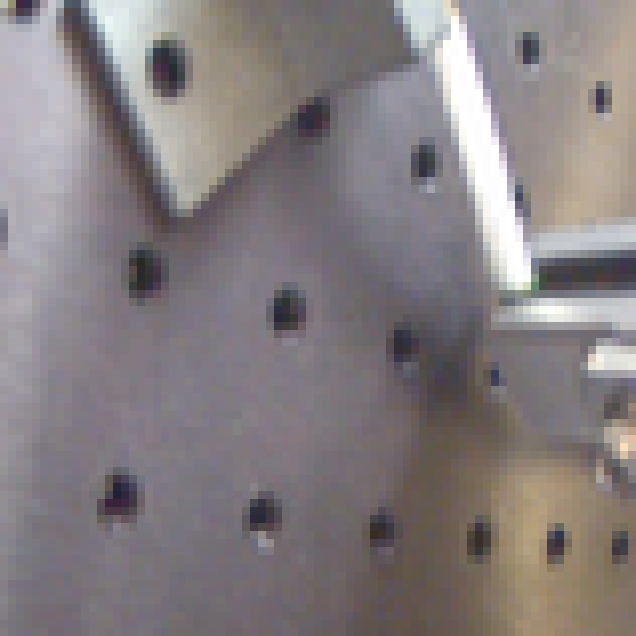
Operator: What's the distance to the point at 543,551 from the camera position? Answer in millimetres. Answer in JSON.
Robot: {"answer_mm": 174}
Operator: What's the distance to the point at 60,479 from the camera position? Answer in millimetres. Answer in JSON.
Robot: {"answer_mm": 114}
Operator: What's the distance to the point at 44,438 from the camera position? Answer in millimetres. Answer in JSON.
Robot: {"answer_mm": 112}
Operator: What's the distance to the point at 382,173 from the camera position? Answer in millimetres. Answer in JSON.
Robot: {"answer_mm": 145}
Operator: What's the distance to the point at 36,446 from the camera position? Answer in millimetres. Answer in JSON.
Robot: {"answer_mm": 112}
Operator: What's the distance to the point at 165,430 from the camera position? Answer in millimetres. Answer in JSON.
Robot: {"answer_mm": 123}
